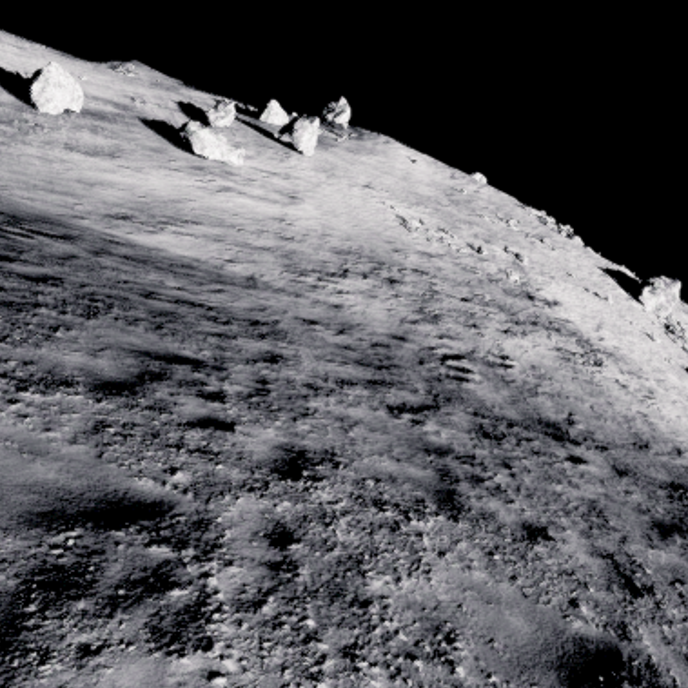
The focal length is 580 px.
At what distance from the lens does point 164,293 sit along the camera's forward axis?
11.7 metres

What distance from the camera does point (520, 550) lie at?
6.67 m

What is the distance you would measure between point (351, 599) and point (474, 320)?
19.2m

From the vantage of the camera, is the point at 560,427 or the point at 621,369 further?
the point at 621,369

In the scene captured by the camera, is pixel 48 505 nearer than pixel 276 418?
Yes

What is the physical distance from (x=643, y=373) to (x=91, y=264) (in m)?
25.9

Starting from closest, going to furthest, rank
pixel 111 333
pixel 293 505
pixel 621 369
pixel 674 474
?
1. pixel 293 505
2. pixel 111 333
3. pixel 674 474
4. pixel 621 369

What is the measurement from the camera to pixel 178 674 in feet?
9.66

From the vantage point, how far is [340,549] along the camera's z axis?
4980mm

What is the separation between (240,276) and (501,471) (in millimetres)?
9997

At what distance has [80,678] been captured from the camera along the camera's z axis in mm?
2633

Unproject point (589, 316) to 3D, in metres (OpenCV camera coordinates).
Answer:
(15.45, -1.68, 40.85)

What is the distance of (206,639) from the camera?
3275 millimetres

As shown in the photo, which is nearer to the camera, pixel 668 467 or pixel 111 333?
pixel 111 333

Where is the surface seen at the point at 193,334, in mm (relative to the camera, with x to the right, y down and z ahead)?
(-2555, -156, 9519)

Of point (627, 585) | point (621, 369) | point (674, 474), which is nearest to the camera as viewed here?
point (627, 585)

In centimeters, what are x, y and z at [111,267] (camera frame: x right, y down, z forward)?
(-507, -167, 1209)

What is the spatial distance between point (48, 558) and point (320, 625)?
185 cm

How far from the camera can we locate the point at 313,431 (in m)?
7.54

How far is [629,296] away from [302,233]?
3870cm

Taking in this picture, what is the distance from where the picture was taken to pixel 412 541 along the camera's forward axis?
18.8 feet

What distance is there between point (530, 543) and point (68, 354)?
229 inches

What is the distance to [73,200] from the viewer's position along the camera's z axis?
56.9 feet
